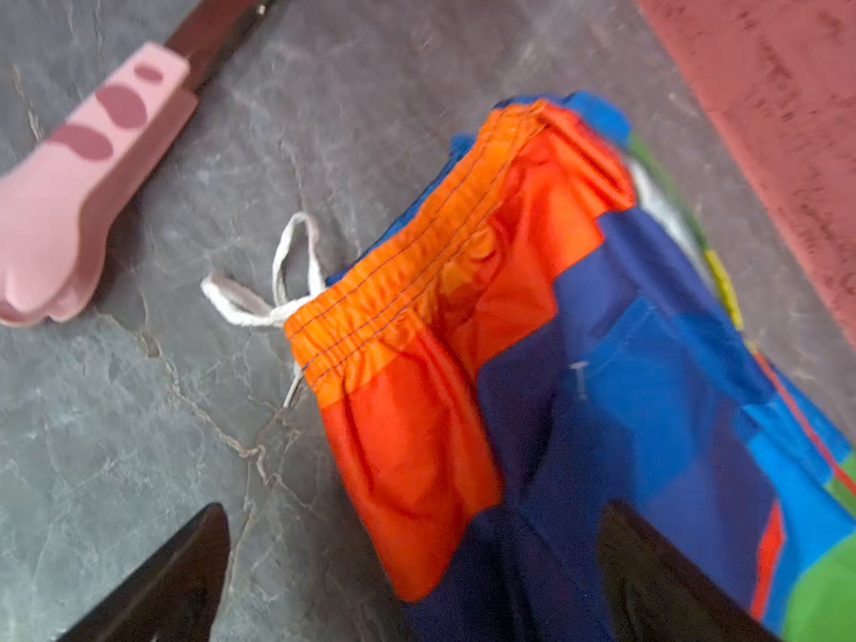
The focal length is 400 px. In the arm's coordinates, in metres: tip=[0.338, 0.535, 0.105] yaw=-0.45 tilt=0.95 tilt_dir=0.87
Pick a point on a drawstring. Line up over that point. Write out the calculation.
Drawstring: at (244, 309)
Spot straight below the gripper: (337, 517)
Error right in the picture ≈ -0.047 m
Error up in the picture ≈ 0.077 m
Picture right, in the arm's axes = (cos(yaw), sin(yaw)) = (cos(-0.45), sin(-0.45)) = (0.900, -0.435)
Picture up, in the arm's axes = (-sin(yaw), cos(yaw)) = (0.435, 0.900)
Move = error right × picture right + error up × picture up = -0.047 × (0.900, -0.435) + 0.077 × (0.435, 0.900) = (-0.009, 0.090) m
New position = tip + move = (0.338, 0.535) + (-0.009, 0.090) = (0.329, 0.625) m
Length of the move = √((-0.009)² + 0.090²) = 0.090 m
Lined up already (within 0.02 m)? 0.090 ≥ 0.02, so no
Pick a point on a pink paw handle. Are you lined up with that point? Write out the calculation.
Pink paw handle: at (4, 258)
Spot straight below the gripper: (337, 517)
Error right in the picture ≈ -0.118 m
Error up in the picture ≈ 0.071 m
Picture right, in the arm's axes = (cos(yaw), sin(yaw)) = (cos(-0.45), sin(-0.45)) = (0.900, -0.435)
Picture up, in the arm's axes = (-sin(yaw), cos(yaw)) = (0.435, 0.900)
Move = error right × picture right + error up × picture up = -0.118 × (0.900, -0.435) + 0.071 × (0.435, 0.900) = (-0.075, 0.115) m
New position = tip + move = (0.338, 0.535) + (-0.075, 0.115) = (0.263, 0.650) m
Length of the move = √((-0.075)² + 0.115²) = 0.137 m
Lined up (within 0.02 m)? 0.137 ≥ 0.02, so no
